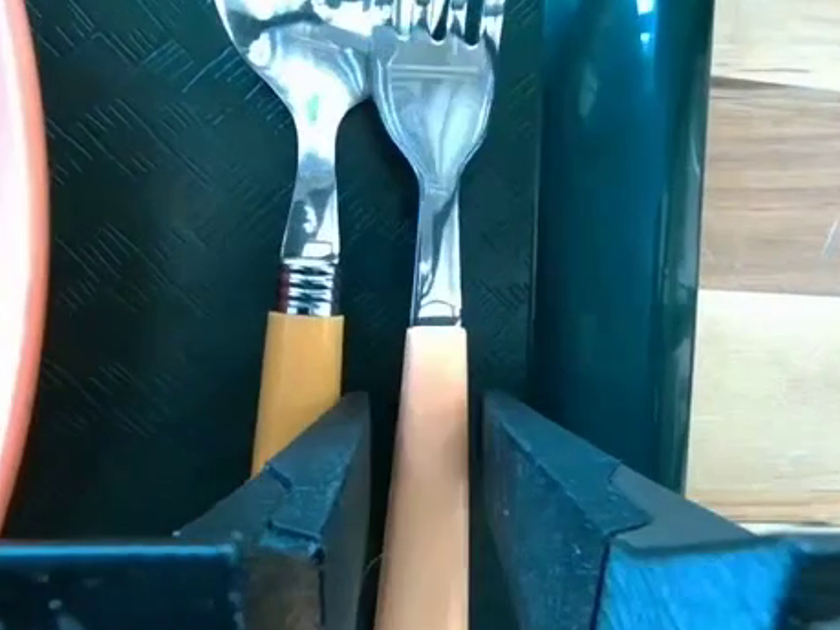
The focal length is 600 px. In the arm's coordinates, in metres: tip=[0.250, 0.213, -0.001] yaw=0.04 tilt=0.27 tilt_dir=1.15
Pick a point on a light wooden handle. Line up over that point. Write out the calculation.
Light wooden handle: pixel (430, 403)
Where the gripper would land: (431, 412)
Gap right in the picture ≈ -0.002 m
Gap up in the picture ≈ 0.004 m
Picture right, in the arm's axes = (cos(yaw), sin(yaw)) = (cos(0.04), sin(0.04)) = (0.999, 0.040)
Picture up, in the arm's axes = (-sin(yaw), cos(yaw)) = (-0.040, 0.999)
Move = gap right × picture right + gap up × picture up = -0.002 × (0.999, 0.040) + 0.004 × (-0.040, 0.999) = (-0.002, 0.004) m
New position = tip + move = (0.250, 0.213) + (-0.002, 0.004) = (0.248, 0.217) m
Distance to move = √((-0.002)² + 0.004²) = 0.004 m
Lined up before the move (within 0.02 m)? 0.004 < 0.02, so yes
